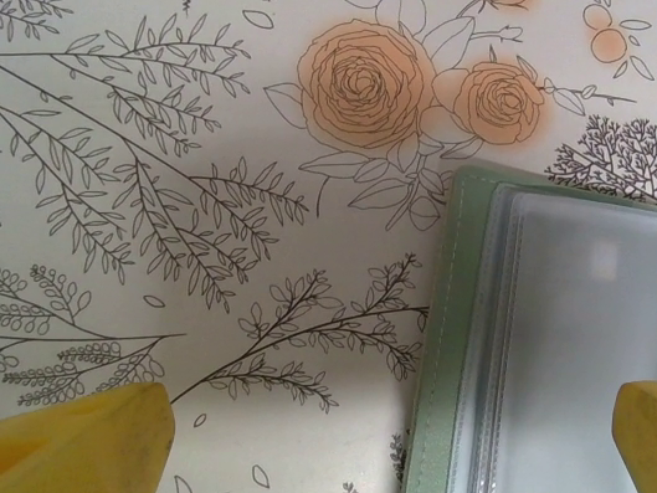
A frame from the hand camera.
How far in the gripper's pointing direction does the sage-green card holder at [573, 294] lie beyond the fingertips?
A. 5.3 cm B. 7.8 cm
A
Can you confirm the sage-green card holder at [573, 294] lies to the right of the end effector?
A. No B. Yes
B
